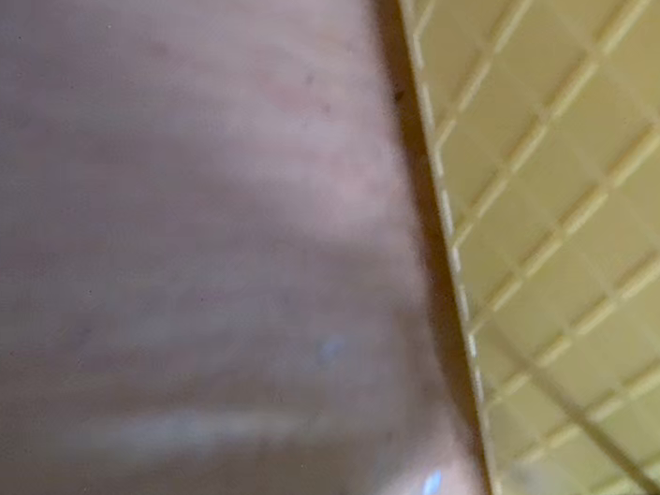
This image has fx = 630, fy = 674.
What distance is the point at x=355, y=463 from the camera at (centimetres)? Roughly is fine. Roughly 10 cm.
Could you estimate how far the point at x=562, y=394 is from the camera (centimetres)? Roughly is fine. Roughly 10 cm.
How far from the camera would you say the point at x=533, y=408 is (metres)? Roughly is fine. Roughly 0.10 m.
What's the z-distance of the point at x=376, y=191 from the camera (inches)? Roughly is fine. Roughly 4 in.
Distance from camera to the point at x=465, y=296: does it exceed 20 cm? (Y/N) N.
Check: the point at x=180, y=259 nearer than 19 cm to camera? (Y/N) Y.
